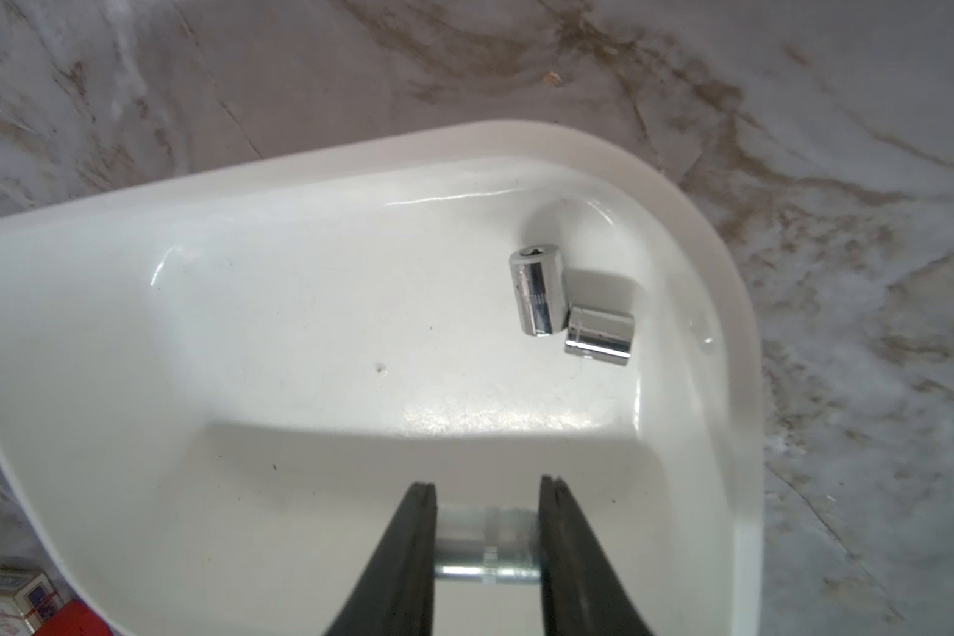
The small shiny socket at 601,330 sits 0.134 metres from the camera.
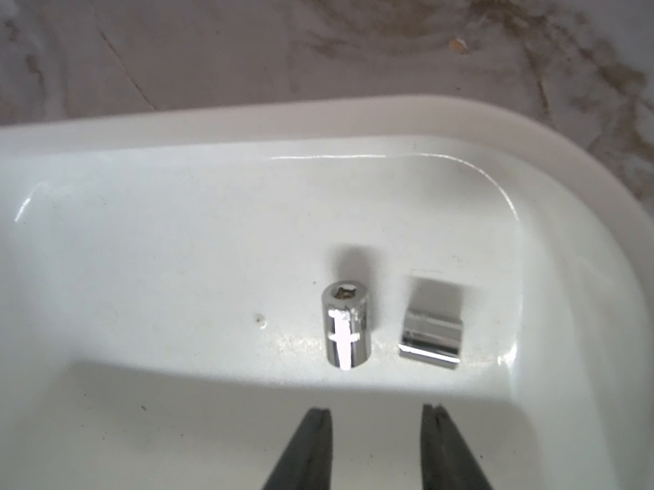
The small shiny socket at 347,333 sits 0.149 metres from the camera.
